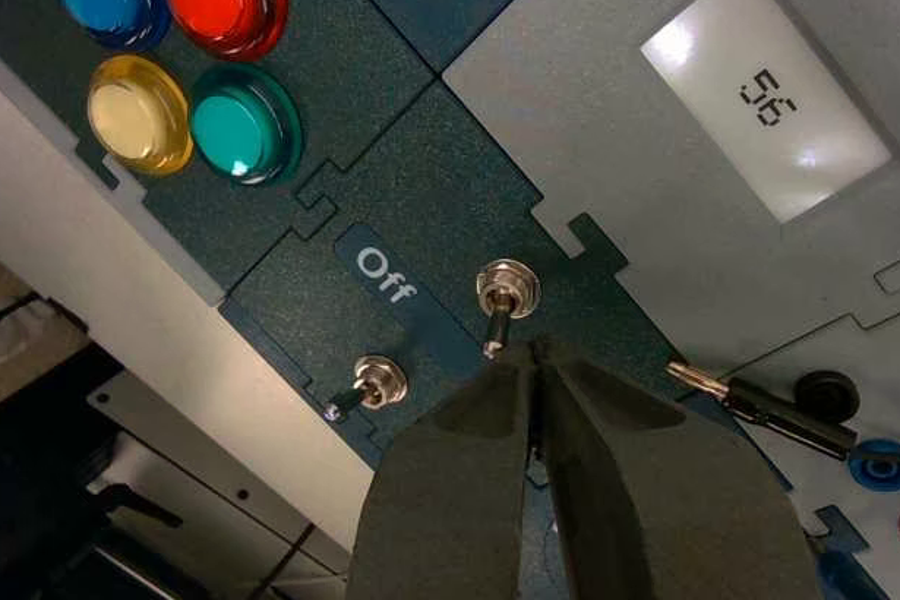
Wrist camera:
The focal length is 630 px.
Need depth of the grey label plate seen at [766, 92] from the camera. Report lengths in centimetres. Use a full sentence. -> Measured from the camera, the grey label plate seen at [766, 92] is 13.3 cm away.
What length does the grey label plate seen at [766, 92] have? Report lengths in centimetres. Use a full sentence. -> The length of the grey label plate seen at [766, 92] is about 5.2 cm.
